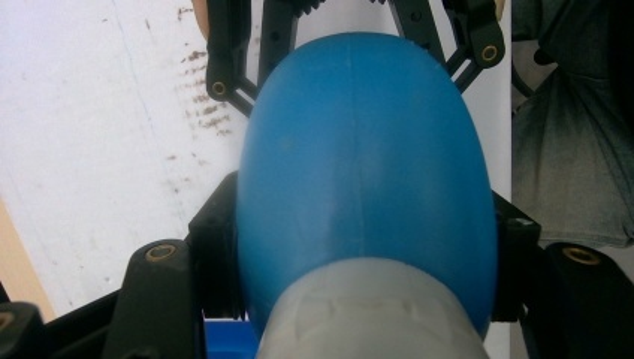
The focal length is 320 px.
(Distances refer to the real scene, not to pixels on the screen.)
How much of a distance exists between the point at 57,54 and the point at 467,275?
36.6cm

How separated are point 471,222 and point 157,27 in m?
0.289

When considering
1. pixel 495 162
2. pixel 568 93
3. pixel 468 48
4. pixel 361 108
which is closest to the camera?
pixel 361 108

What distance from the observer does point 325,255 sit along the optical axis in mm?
65

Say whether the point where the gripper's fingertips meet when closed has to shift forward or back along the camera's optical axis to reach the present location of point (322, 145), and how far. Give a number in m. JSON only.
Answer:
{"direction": "back", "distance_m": 0.042}

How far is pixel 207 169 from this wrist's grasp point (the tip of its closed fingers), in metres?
0.215

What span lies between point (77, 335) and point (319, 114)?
0.221ft

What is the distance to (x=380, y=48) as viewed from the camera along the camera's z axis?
0.078 m

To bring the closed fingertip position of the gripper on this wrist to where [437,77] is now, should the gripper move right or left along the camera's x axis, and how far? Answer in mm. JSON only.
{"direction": "right", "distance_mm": 18}

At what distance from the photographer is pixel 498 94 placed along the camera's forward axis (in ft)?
0.788

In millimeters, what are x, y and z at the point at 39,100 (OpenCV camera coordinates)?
(-261, -74, 303)

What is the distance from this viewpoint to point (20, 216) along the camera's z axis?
1.148 feet

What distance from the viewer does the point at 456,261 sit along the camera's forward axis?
0.068m

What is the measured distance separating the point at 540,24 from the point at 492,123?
208mm

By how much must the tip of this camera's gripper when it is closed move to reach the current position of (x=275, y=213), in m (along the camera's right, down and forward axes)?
(-0.019, 0.001, -0.042)

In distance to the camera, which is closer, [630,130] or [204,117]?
[204,117]

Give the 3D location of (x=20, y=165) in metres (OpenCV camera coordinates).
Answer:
(-0.303, -0.014, 0.329)

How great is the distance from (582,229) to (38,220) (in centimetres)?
60.1

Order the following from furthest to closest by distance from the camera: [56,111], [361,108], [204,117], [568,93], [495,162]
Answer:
[568,93] > [56,111] > [204,117] > [495,162] > [361,108]

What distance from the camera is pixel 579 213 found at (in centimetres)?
35.6

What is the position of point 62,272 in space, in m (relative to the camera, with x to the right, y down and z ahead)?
(-0.289, 0.107, 0.366)

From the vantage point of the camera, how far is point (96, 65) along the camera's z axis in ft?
0.932

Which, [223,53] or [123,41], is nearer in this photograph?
[223,53]

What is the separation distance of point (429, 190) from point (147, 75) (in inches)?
11.27

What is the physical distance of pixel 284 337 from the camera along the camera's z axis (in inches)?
1.99

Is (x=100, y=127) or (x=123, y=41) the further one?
(x=100, y=127)

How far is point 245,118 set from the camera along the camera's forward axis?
277 mm
